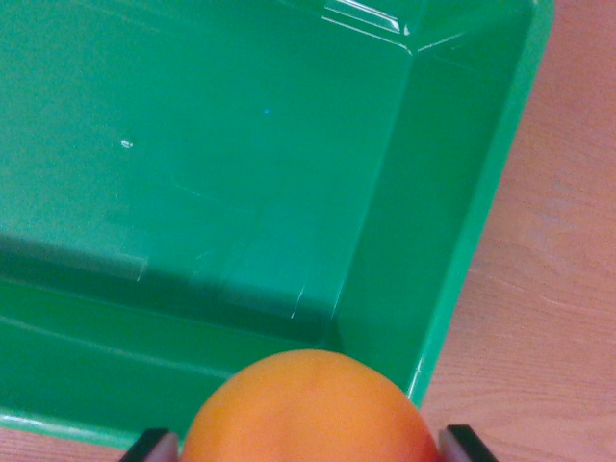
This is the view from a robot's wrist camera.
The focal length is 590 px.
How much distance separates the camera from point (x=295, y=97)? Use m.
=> Looks like 0.403 metres.
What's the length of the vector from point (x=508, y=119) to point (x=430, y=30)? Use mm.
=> It's about 111 millimetres.
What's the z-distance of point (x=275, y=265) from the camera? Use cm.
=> Estimated at 42.7 centimetres.
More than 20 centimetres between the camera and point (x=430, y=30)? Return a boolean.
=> true
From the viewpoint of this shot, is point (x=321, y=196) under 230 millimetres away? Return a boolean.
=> false
